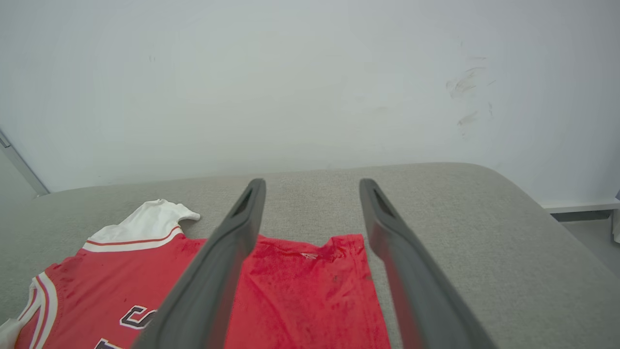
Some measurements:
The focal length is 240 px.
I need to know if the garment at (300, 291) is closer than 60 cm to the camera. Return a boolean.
True
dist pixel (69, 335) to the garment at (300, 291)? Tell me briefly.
Straight-line distance, pixel (69, 335) to the garment at (300, 291): 25.6 cm.
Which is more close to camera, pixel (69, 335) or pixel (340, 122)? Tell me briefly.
Depth-wise, of pixel (69, 335) and pixel (340, 122), the nearer is pixel (69, 335).
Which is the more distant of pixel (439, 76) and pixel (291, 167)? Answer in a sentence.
Between pixel (291, 167) and pixel (439, 76), the one that lies farther from the camera is pixel (291, 167).
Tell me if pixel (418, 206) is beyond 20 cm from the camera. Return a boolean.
True
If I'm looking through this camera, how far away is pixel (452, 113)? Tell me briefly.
Looking through the camera, pixel (452, 113) is about 57.5 cm away.
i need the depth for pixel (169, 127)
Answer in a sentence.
The distance from the camera to pixel (169, 127) comes out to 65.3 cm.
